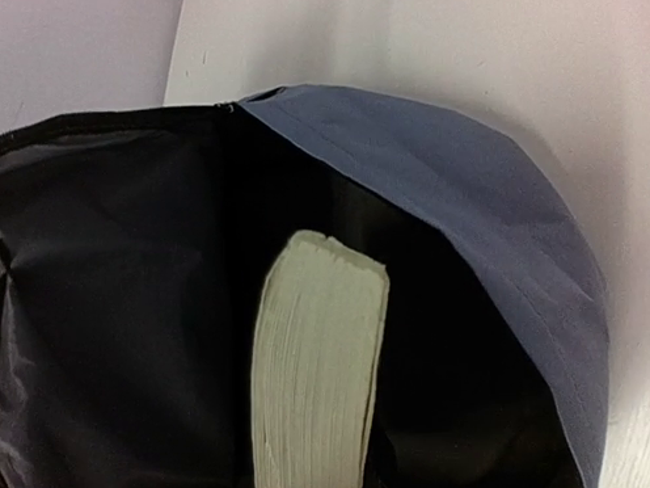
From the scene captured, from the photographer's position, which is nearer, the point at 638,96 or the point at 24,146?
the point at 24,146

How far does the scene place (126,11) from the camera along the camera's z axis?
2.347 ft

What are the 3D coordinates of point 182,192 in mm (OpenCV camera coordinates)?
(-79, -29, 244)

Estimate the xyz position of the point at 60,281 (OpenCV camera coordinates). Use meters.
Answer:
(-0.127, 0.017, 0.192)

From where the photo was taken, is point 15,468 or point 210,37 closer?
point 15,468

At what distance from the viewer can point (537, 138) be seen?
257mm

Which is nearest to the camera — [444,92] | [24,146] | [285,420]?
[285,420]

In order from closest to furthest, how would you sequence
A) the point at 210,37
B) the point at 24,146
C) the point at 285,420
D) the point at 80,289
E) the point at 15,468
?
the point at 285,420, the point at 15,468, the point at 24,146, the point at 80,289, the point at 210,37

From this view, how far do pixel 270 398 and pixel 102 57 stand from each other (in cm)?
82.2

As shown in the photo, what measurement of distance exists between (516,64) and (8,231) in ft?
1.027

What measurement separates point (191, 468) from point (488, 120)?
278mm

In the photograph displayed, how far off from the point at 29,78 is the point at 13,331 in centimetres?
64.6

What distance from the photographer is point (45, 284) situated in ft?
0.613

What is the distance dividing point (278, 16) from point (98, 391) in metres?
0.463

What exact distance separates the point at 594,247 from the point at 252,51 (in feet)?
1.518

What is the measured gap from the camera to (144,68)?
2.463 ft

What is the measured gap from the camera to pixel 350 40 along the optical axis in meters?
0.396

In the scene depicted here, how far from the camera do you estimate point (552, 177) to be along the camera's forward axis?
0.817 feet

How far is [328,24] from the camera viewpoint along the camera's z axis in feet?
1.390

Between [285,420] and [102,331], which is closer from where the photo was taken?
[285,420]

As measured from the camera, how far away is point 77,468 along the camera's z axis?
0.555 ft

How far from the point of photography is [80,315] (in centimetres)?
19.4

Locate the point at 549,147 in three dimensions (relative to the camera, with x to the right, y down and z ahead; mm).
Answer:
(138, -60, 251)
